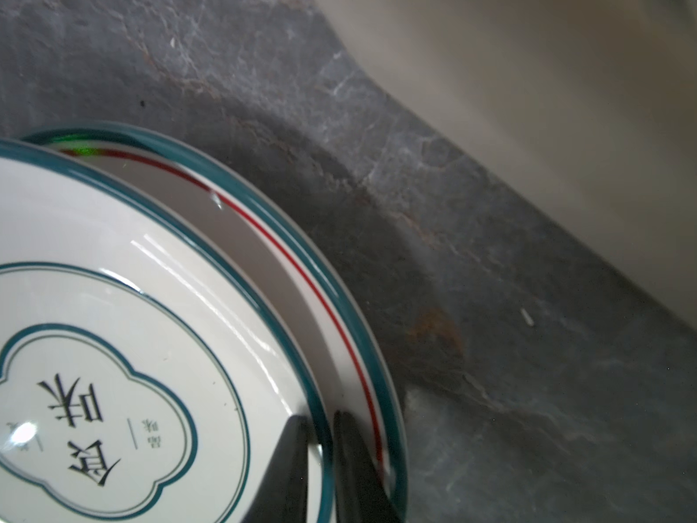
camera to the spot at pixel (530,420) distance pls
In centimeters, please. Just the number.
10.1
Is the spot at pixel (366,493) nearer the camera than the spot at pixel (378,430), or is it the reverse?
spot at pixel (366,493)
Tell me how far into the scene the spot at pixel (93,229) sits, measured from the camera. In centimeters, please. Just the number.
8.0
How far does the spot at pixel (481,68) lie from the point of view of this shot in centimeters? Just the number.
7.7
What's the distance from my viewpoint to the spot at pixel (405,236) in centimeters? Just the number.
9.3
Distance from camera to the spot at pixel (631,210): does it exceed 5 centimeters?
yes
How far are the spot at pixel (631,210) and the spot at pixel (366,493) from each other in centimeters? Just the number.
8.9
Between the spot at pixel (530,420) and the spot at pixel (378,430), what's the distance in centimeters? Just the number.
5.1
